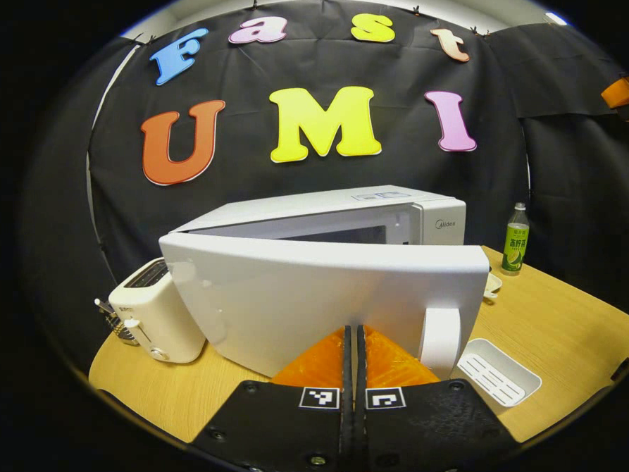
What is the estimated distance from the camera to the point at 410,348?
0.14m

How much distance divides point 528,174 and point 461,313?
1006 mm

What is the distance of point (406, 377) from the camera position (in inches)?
2.93

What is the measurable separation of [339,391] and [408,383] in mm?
30

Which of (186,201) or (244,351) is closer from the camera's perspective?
(244,351)

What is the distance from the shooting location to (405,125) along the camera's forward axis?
0.63 m

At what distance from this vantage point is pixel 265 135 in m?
0.61

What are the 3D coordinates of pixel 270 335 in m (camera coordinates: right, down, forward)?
(-0.046, 0.105, 0.191)

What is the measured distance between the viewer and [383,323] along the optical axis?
13.4cm

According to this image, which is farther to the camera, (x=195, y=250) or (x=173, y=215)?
(x=173, y=215)

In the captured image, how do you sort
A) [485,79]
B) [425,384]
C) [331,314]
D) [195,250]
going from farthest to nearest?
[485,79] → [195,250] → [331,314] → [425,384]

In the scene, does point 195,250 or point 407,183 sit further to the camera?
point 407,183

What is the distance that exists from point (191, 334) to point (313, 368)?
0.33 meters

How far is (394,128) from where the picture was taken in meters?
0.64

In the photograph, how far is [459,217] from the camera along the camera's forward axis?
24.7 centimetres

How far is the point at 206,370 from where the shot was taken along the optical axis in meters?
0.28

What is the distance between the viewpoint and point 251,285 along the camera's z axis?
6.61 inches

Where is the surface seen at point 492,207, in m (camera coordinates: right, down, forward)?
(0.666, -0.124, 0.655)

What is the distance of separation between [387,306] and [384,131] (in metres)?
0.70

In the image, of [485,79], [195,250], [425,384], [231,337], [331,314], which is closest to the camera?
[425,384]

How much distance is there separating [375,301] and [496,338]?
1.028 feet

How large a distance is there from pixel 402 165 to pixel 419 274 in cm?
66.1

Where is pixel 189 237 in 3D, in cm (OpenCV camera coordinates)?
(-12.8, 0.3, 20.4)
